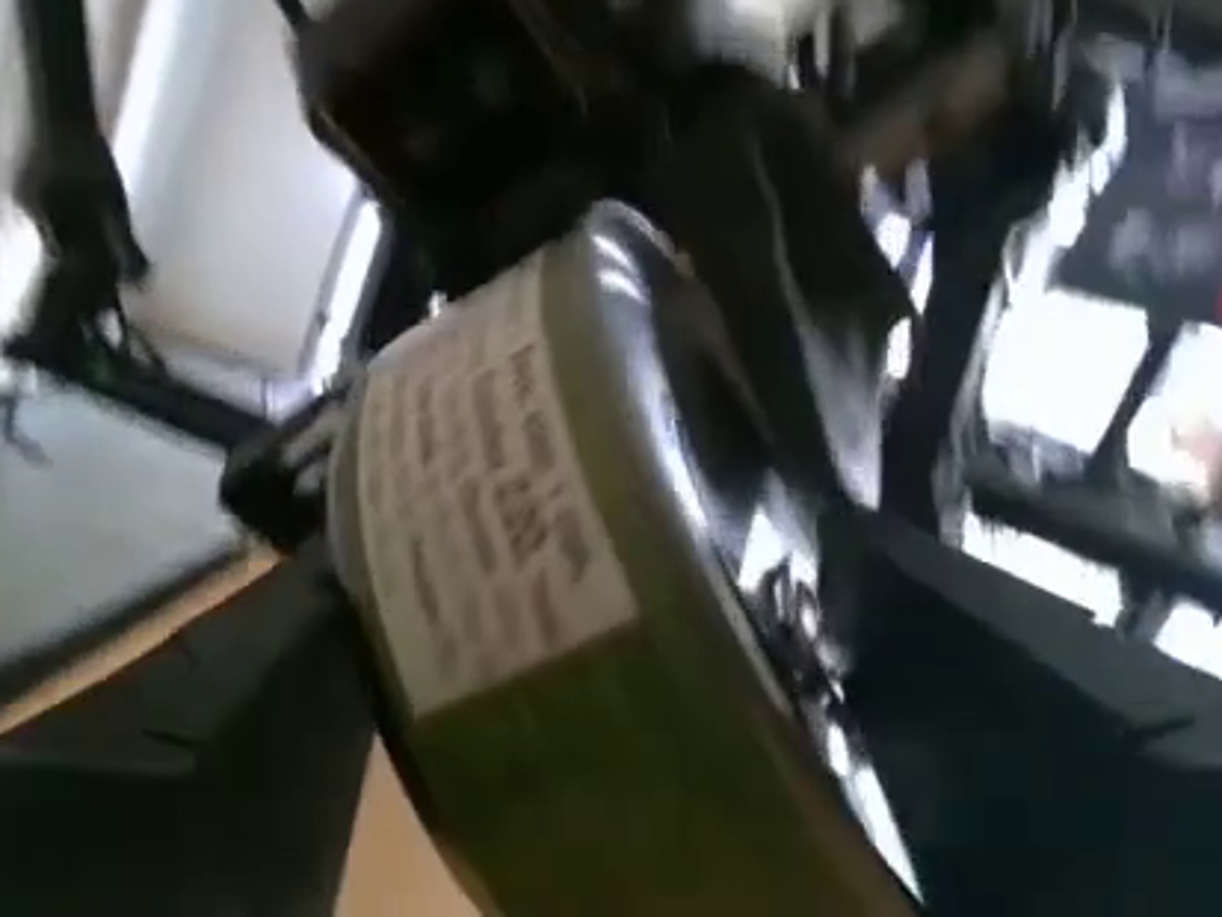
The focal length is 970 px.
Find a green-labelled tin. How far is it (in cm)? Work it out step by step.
Pixel: (551, 471)
Edge pixels: (383, 678), (735, 565)
Size in pixels = √((735 − 383)² + (678 − 565)²) = 370 px
True size ≈ 3.1 cm
Depth = focal length × true size / size in pixels = 970 × 3.1 / 370 = 8.1 cm
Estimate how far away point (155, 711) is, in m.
0.063
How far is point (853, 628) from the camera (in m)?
0.094
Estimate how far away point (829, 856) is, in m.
0.073
